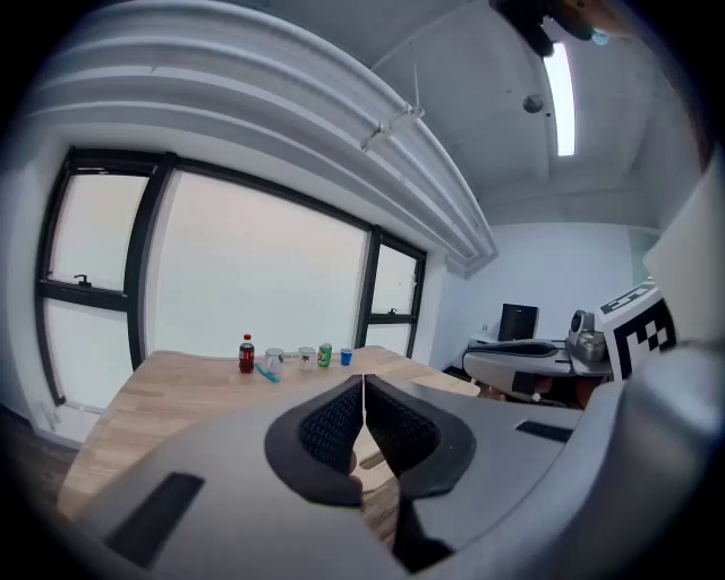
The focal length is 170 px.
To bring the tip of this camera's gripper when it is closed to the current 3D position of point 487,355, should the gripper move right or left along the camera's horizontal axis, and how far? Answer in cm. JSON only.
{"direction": "right", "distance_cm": 10.8}

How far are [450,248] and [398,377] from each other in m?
1.882

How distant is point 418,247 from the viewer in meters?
1.999

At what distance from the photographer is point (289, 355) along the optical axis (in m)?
0.863

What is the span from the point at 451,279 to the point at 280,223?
6.967 feet

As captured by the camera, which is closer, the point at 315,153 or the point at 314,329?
the point at 315,153

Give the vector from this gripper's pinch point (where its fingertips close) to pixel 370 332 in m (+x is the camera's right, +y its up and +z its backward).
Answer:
(0.084, -0.349, -1.599)

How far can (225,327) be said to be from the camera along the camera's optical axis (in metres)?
0.915

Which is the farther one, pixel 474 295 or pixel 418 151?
pixel 474 295

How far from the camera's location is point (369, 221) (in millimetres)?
1493

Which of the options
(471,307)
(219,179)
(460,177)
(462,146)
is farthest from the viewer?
(471,307)

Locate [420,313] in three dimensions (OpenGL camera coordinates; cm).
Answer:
(74.9, -25.9, -210.8)

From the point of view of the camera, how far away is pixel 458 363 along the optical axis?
2.486 meters

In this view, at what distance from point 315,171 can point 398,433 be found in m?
1.160

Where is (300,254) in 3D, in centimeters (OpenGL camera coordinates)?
(-44.9, 28.4, -120.8)

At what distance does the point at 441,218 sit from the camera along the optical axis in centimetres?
160.3

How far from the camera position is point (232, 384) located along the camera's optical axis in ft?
1.602

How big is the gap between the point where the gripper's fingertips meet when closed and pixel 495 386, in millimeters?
111

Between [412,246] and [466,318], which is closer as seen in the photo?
[412,246]

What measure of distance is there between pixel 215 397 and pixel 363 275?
1.367m

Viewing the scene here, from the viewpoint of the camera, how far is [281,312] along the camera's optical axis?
45.37 inches

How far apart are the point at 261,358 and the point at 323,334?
68.1 cm

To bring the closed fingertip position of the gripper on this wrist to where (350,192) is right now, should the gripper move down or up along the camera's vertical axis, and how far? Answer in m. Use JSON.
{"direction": "up", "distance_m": 0.725}

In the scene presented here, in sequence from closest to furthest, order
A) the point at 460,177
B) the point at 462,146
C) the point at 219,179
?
the point at 219,179 → the point at 460,177 → the point at 462,146

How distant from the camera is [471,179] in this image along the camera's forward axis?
218.8 cm

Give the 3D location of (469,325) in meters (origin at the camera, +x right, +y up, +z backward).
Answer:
(1.709, -0.522, -2.447)

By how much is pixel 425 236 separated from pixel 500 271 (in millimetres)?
1551
